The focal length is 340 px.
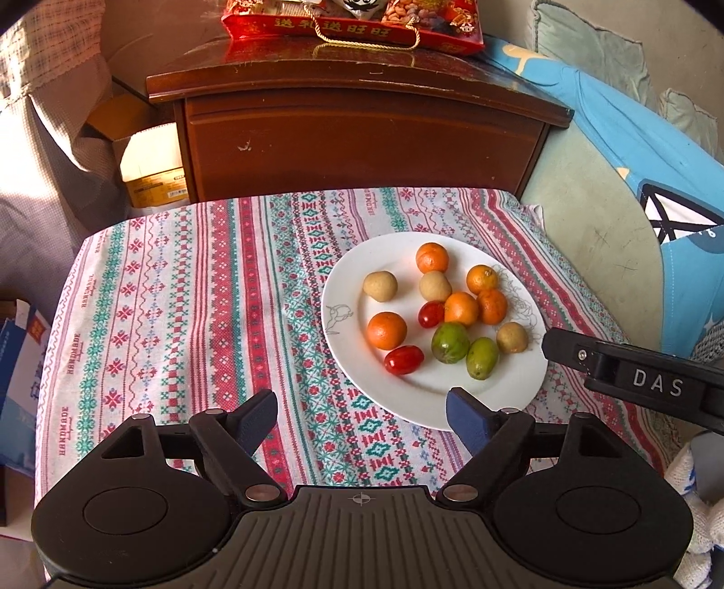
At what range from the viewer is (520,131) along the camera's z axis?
1.159ft

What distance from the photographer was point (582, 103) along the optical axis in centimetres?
29.5

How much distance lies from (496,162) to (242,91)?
0.32 meters

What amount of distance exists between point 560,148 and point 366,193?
0.28 metres

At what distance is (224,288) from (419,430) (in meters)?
0.20

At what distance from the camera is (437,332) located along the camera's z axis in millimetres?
254

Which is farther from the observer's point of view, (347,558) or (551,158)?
(551,158)

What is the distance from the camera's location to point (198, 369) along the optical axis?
0.23 m

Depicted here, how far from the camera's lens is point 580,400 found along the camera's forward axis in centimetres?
25.4

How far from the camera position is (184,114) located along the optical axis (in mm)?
269

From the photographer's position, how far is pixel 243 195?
0.36 m

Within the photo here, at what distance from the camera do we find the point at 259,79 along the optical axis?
24.5 centimetres

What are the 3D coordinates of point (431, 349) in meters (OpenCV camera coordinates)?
(0.053, 0.028, 0.256)

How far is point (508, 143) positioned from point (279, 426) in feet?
1.35

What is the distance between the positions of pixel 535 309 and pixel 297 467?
0.25 metres

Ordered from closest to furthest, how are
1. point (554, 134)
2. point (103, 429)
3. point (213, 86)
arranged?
point (103, 429) < point (213, 86) < point (554, 134)

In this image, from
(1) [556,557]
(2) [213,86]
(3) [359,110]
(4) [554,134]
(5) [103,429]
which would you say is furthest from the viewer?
(4) [554,134]

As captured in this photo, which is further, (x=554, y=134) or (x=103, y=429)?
(x=554, y=134)

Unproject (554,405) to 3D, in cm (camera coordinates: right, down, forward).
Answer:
(16.6, 7.9, 25.1)

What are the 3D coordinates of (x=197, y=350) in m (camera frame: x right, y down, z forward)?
(-0.128, 0.029, 0.238)

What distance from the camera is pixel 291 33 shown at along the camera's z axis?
376 mm

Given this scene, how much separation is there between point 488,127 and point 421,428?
1.131 feet

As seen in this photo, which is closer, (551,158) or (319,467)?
(319,467)
